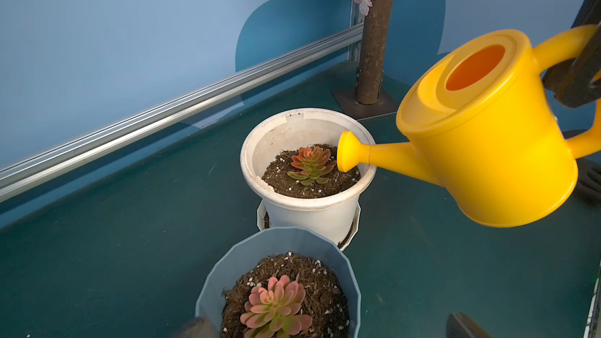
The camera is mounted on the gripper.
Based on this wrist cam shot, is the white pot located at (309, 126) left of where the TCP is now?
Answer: yes
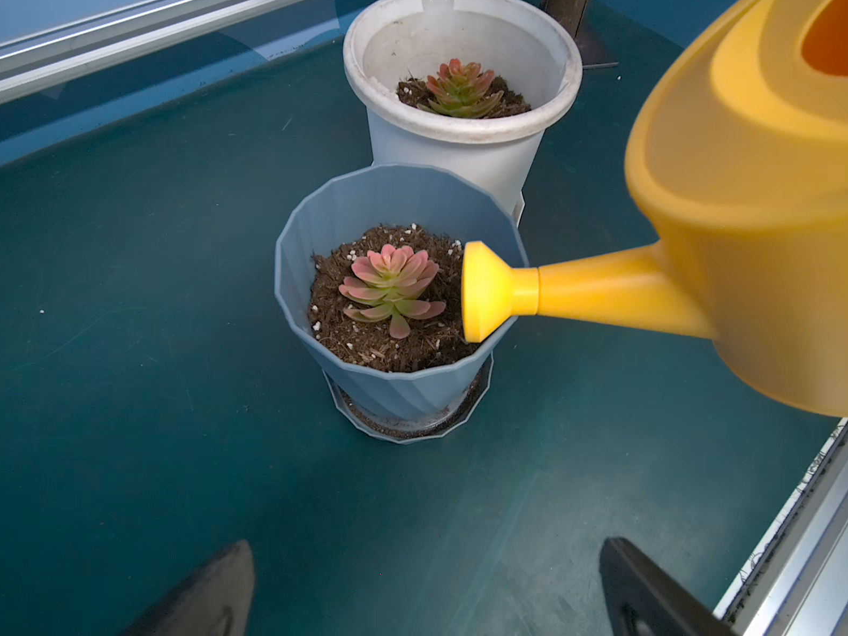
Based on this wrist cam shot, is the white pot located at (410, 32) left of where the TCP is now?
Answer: yes
